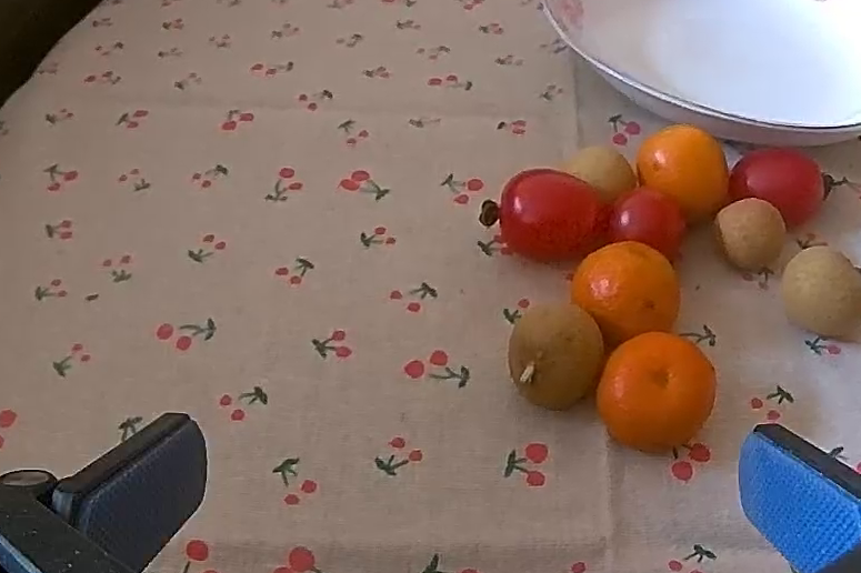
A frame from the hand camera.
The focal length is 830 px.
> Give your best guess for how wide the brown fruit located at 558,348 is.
27 mm.
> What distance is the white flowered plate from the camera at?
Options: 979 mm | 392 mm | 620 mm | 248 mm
392 mm
